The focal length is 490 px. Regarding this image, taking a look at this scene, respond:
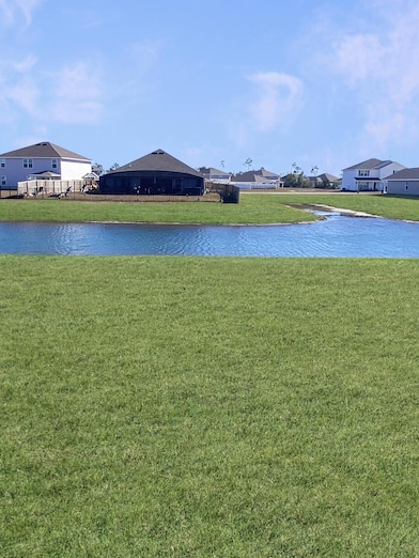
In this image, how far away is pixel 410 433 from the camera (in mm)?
5511

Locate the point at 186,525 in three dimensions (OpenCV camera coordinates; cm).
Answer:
(-19, 191, 394)

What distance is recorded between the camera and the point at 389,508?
4325mm

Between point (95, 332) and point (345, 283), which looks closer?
point (95, 332)

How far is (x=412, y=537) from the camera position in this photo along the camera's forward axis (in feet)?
13.2

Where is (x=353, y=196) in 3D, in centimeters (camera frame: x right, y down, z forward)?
(2087, -1223, 7206)

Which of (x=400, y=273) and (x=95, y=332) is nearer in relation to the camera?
(x=95, y=332)

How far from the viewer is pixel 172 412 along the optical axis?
5702 mm

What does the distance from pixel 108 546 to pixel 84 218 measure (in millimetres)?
30567

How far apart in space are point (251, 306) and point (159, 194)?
47.3 m

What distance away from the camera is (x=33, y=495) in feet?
13.7

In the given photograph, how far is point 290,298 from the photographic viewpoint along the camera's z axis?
1063 cm

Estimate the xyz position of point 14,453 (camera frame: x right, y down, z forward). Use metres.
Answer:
(-1.90, 1.69, 4.74)

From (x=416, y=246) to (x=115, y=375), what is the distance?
68.0 feet

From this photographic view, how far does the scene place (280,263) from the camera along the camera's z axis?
47.6ft

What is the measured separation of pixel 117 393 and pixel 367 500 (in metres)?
3.03

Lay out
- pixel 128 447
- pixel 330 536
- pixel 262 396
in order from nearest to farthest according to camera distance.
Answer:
pixel 330 536 < pixel 128 447 < pixel 262 396

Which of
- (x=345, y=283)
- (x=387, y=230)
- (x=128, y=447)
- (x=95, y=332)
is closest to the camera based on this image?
(x=128, y=447)

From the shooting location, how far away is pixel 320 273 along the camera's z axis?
13.2 m

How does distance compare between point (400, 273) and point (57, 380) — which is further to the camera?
point (400, 273)

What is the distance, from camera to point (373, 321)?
367 inches

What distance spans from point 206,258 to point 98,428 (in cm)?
1009

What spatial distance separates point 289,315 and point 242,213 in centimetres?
2722
